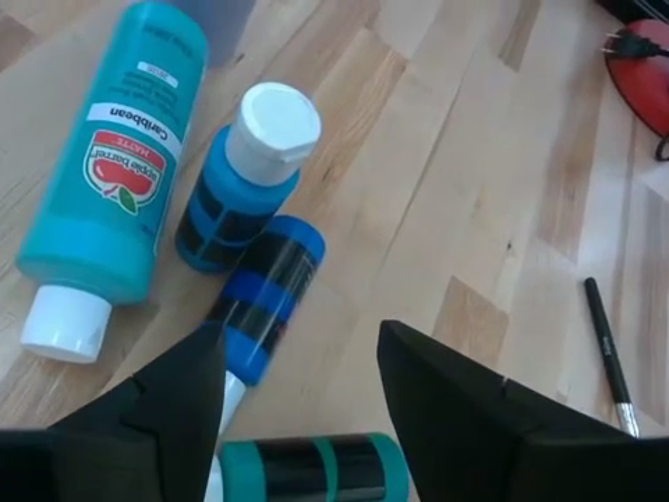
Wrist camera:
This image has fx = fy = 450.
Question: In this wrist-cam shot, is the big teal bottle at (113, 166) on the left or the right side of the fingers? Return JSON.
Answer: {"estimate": "left"}

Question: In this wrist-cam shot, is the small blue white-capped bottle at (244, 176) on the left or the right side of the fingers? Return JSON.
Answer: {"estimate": "left"}

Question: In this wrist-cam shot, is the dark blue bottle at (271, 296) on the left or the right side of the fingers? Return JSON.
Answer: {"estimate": "left"}

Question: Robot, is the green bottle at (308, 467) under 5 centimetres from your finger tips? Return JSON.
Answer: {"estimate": false}

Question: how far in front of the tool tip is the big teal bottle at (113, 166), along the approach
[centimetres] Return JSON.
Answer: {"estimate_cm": 7.5}

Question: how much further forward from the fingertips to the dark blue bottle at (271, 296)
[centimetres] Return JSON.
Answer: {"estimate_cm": 7.8}

